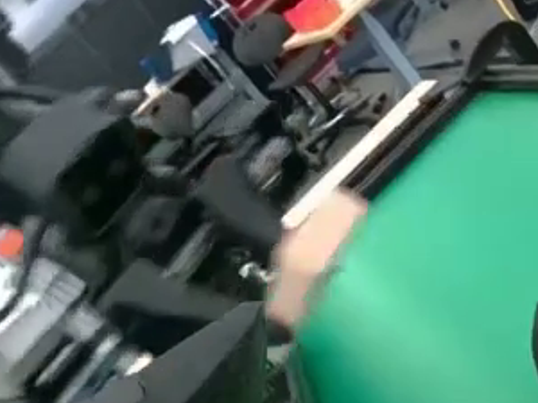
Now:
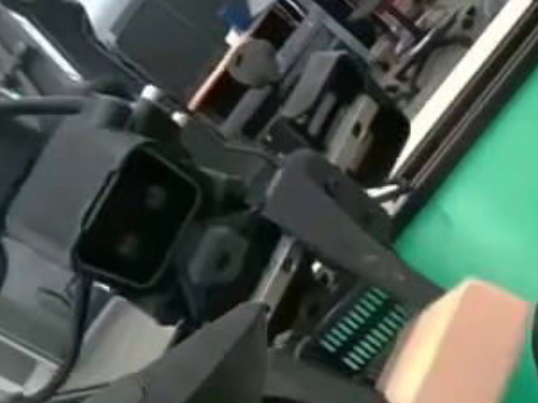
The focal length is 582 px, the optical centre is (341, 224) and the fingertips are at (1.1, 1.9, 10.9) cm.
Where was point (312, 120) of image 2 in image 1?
[238, 149]
